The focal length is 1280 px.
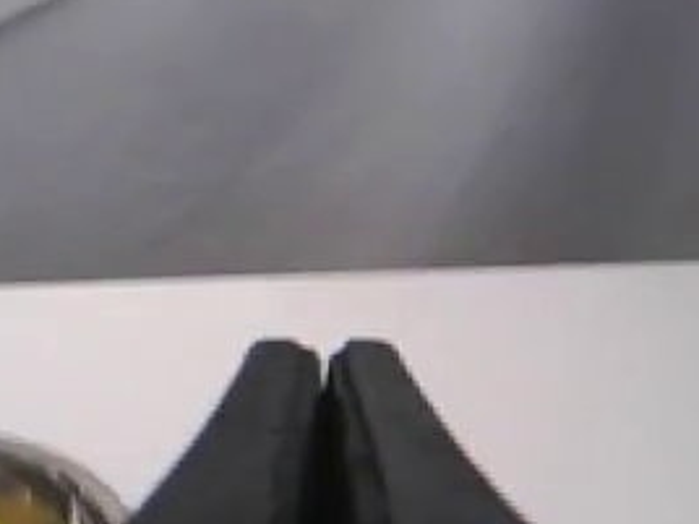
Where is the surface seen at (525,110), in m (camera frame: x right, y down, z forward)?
(0.161, -0.138, 1.172)

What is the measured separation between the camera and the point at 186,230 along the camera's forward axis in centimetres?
122.5

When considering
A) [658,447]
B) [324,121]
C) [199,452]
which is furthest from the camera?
[324,121]

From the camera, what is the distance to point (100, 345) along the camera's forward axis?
64.9cm

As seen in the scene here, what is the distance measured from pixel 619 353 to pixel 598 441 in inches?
3.15

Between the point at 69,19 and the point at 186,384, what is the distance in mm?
615

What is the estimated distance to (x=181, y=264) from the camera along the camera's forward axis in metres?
1.240

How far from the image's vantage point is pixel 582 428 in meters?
0.562

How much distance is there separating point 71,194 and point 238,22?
0.234 metres

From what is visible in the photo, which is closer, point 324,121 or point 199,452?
point 199,452

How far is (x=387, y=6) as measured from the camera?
1.130m

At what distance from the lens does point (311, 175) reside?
1.201 m

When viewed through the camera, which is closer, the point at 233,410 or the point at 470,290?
the point at 233,410

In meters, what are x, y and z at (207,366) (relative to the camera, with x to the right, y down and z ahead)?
(-0.069, 0.050, 0.625)

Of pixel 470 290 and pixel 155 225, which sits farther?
pixel 155 225

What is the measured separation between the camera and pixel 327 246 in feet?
4.041

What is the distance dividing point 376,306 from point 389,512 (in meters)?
0.589

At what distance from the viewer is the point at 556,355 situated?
62.2 centimetres

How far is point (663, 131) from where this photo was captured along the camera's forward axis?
3.866 feet

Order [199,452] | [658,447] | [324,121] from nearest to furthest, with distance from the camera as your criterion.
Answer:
[199,452] → [658,447] → [324,121]

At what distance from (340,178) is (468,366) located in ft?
1.980

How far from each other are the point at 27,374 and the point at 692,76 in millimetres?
738

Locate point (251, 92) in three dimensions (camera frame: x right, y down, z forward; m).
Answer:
(-0.089, -0.155, 1.164)
